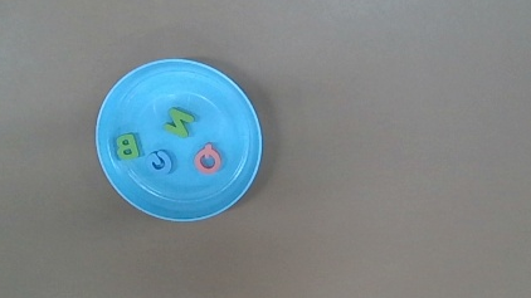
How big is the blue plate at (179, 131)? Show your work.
Real size ≈ 19.7 cm
Opposite edges: (96, 140), (261, 140)
Size in the image = 261 - 96 = 165 px
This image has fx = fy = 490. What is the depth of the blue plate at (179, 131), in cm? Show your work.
Depth = focal length × real size / size in the image = 490 × 19.7 / 165 = 58.5 cm
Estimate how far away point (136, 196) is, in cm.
60.6
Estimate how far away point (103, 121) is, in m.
0.578
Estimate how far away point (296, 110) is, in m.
0.590
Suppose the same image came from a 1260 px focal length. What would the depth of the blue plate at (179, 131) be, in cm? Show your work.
Depth = focal length × real size / size in the image = 1260 × 19.7 / 165 = 150.4 cm
